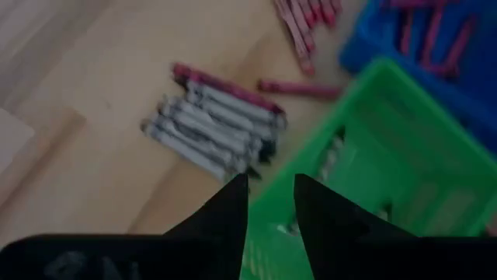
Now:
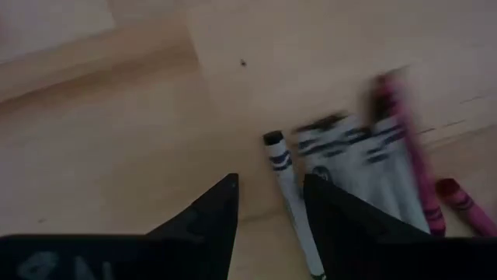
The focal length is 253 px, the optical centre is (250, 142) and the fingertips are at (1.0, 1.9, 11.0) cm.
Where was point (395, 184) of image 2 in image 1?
[220, 103]
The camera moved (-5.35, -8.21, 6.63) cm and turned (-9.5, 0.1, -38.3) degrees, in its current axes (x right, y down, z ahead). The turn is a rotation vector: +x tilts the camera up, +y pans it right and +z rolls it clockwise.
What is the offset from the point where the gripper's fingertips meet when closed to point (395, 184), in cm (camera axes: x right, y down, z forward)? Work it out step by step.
Match in image 1: (220, 103)
Lens distortion: small
Corrected for the turn = (220, 103) rotated by (9.5, -0.1, 38.3) degrees = (264, 51)
Disparity in y = 51 − 184 = -133 px
Pixels from centre = 51 − 142 = -91 px
Depth = (focal length × move down − pixels from centre × move ahead) / disparity = (253 × (-8.21) − (-91) × 6.63) / (-133) = (-2077.13 − (-603.33)) / (-133) = -1473.8 / (-133) = 11.1 cm
Right of the camera = (x − centre x) × depth / focal length = (395 − 250) × 11.1 / 253 = 6.4 cm
Down from the camera = (y − centre y) × depth / focal length = (184 − 142) × 11.1 / 253 = 1.8 cm
Offset = (right, down, depth) − fingertips = (6.4, 1.8, 11.1) − (1.0, 1.9, 11.0) = (5.4, -0.1, 0.1) cm
Between the fingers? no
